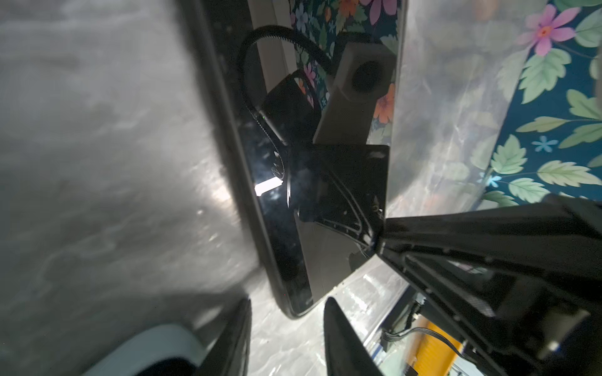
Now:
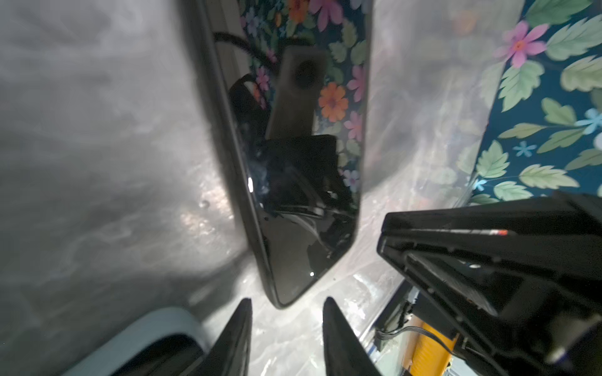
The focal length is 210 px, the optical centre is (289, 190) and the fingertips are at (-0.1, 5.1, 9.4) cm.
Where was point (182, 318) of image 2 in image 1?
[181, 337]
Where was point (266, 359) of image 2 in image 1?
[270, 367]
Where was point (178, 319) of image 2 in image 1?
[176, 339]
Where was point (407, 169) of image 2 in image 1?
[422, 167]
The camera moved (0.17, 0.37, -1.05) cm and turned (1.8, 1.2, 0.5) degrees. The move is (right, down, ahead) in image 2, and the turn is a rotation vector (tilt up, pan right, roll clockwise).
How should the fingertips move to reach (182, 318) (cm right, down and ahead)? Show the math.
Match in image 1: (181, 337)
Lens distortion: small
Without the rotation = (181, 337) rotated by (-1.8, -1.2, -0.5) degrees = (174, 350)
Parallax in y = 350 - 318 = 32 px
Pixels from centre = 350 - 190 = 160 px
Depth = (focal length · move down - pixels from centre · move ahead) / parallax = (210 · 0.37 - 160 · (-1.05)) / 32 = (77.7 - (-168)) / 32 = 245.7 / 32 = 7.7 cm
Right of the camera ≈ -3.9 cm
Down from the camera ≈ 4.4 cm
From the fingertips = (right, down, depth) - fingertips = (-3.9, 4.4, 7.7) - (-0.1, 5.1, 9.4) = (-3.8, -0.7, -1.7) cm
Would closing now pinch that exact spot? maybe
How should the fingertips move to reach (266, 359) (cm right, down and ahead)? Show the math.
Match in image 1: (270, 367)
Lens distortion: small
Without the rotation = (270, 367) rotated by (-1.8, -1.2, -0.5) degrees = (267, 379)
Parallax in y = 379 - 359 = 20 px
Pixels from centre = 379 - 190 = 189 px
Depth = (focal length · move down - pixels from centre · move ahead) / parallax = (210 · 0.37 - 189 · (-1.05)) / 20 = (77.7 - (-198.45)) / 20 = 276.15 / 20 = 13.8 cm
Right of the camera ≈ -1.5 cm
Down from the camera ≈ 10.4 cm
From the fingertips = (right, down, depth) - fingertips = (-1.5, 10.4, 13.8) - (-0.1, 5.1, 9.4) = (-1.4, 5.3, 4.4) cm
Would closing now pinch that exact spot? no
